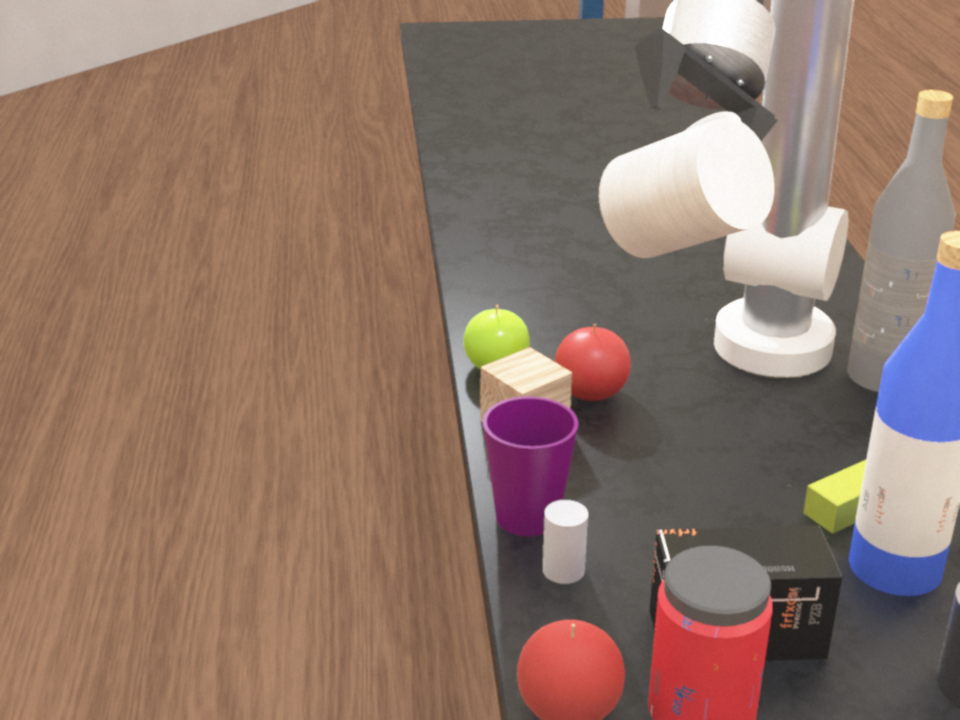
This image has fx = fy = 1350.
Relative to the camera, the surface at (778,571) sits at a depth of 99.4 centimetres.
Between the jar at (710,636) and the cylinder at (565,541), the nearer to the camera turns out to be the jar.
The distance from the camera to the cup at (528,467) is 111.3 centimetres.
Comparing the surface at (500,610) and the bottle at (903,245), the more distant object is the bottle at (903,245).
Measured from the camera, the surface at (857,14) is 487.2 centimetres away.
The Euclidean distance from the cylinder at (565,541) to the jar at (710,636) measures 21.1 centimetres.
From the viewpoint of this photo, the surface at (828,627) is 101.4 centimetres away.
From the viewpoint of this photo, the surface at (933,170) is 126.6 centimetres away.
